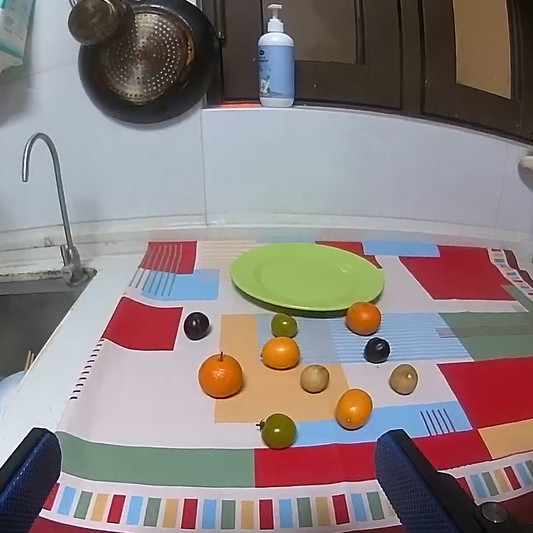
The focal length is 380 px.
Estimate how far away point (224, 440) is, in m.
0.300
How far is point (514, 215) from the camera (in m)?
0.585
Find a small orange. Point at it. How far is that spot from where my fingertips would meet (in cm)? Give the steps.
Where the fingertips would meet: at (216, 422), depth ~ 13.1 cm
Small orange: at (354, 407), depth ~ 29.2 cm
Ahead = object depth - fingertip depth = 29.2 - 13.1 = 16.1 cm
Right of the fingertips ~ 11.2 cm
Down from the fingertips ~ 3.4 cm
Distance = sqrt(ahead**2 + right**2 + down**2) = sqrt(16.1**2 + 11.2**2 + 3.4**2) = 19.9 cm
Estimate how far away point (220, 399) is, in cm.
34.1
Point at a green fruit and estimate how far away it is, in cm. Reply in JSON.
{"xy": [278, 429], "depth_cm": 28.2}
